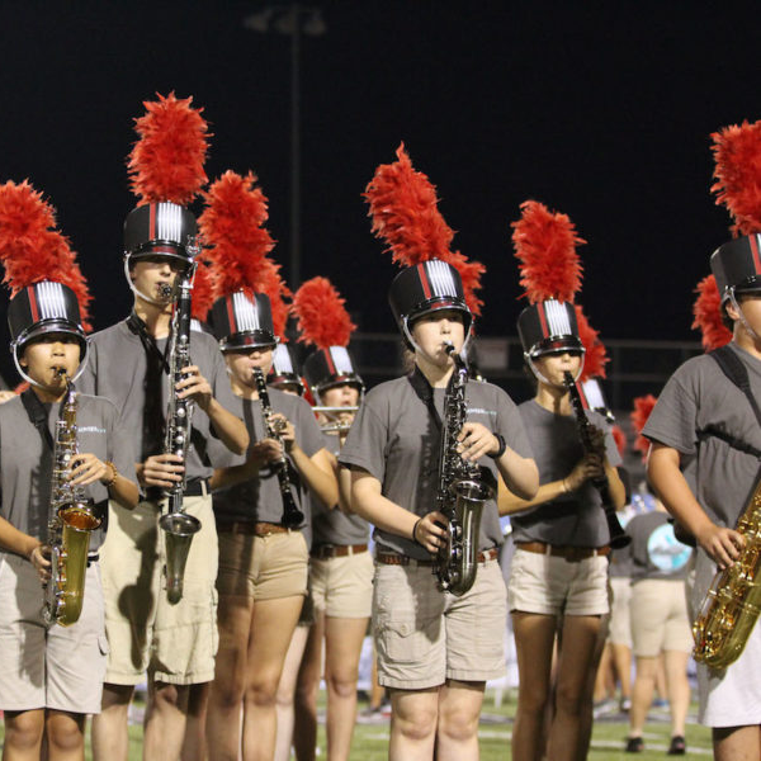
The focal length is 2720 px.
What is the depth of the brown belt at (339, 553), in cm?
1731.2
